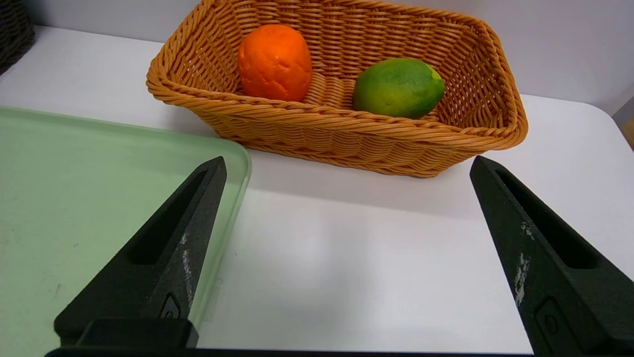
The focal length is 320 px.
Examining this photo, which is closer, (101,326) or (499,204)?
(101,326)

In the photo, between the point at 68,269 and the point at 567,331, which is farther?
the point at 68,269

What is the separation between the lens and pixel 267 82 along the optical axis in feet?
0.991

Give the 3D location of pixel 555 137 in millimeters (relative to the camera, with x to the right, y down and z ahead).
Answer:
(283, -55, 385)

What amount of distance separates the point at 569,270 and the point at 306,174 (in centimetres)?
25.5

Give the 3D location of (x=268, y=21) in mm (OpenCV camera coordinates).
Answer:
(-58, -183, 365)

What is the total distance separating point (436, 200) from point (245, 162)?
0.187 meters

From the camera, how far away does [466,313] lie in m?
0.244

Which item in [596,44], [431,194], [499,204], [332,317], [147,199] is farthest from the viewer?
[596,44]

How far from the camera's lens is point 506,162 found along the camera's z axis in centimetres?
35.2

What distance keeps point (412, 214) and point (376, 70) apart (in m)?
0.140

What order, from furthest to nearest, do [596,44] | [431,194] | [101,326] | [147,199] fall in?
1. [596,44]
2. [431,194]
3. [147,199]
4. [101,326]

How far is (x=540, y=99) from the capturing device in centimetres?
42.7

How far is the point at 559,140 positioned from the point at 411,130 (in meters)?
0.264

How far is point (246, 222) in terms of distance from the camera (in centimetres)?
27.8

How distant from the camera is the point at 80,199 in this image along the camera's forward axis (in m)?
0.277

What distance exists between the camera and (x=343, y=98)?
0.372m

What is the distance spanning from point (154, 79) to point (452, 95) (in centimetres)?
28.8

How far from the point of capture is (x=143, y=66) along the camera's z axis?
0.407 metres

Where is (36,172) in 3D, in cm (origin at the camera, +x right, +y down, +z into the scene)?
(-25.7, -0.9, 29.0)

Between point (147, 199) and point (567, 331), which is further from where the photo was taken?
point (147, 199)

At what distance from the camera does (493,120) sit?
26.7 cm

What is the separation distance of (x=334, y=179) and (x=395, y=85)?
10.5 centimetres
